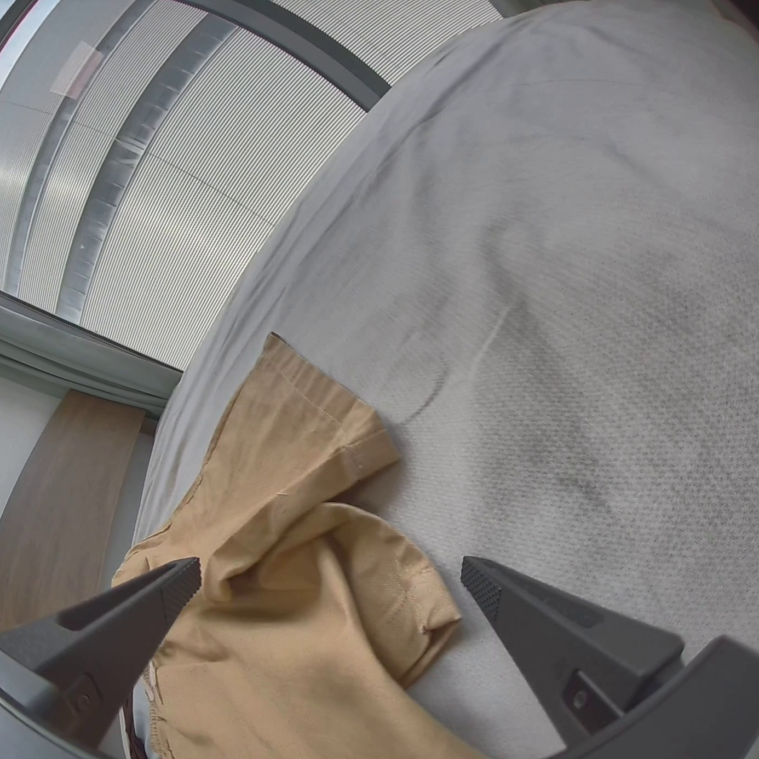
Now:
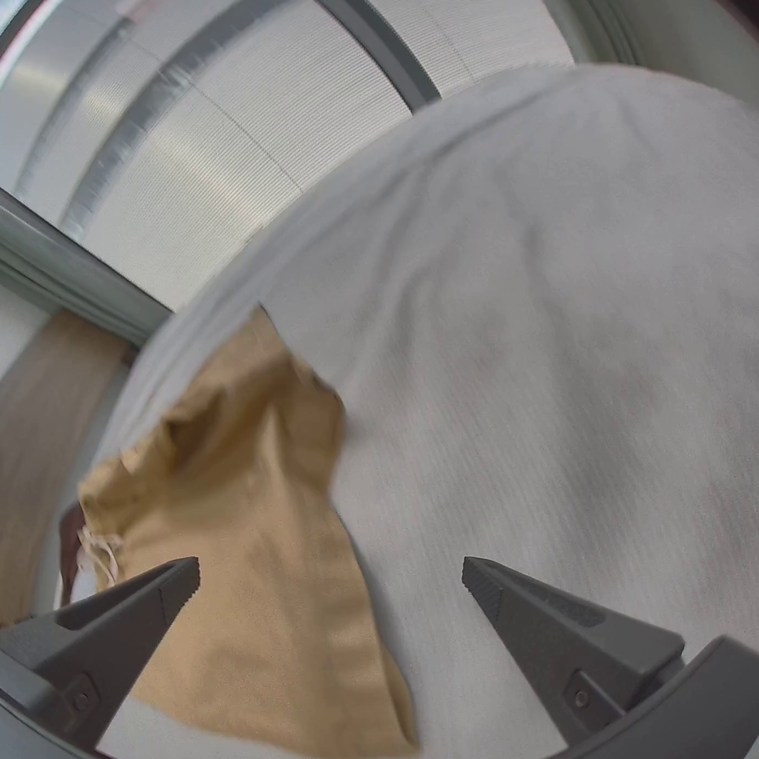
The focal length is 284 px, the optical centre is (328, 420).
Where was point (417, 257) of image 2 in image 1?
[466, 212]
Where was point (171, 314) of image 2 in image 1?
[182, 373]
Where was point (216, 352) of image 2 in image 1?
[234, 400]
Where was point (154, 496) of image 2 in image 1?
[195, 593]
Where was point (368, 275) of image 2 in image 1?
[407, 251]
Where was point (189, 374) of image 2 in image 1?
[209, 431]
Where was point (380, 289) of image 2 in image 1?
[435, 260]
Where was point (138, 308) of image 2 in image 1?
[148, 375]
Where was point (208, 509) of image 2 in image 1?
[271, 615]
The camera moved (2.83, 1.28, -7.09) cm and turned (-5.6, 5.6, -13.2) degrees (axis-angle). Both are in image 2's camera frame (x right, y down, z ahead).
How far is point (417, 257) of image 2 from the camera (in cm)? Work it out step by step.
Same point in image 1: (466, 212)
Lens distortion: too large to triangulate
Depth ≈ 20.9 cm
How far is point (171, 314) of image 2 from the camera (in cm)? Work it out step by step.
Same point in image 1: (182, 373)
Lens distortion: too large to triangulate
Depth ≈ 115.6 cm
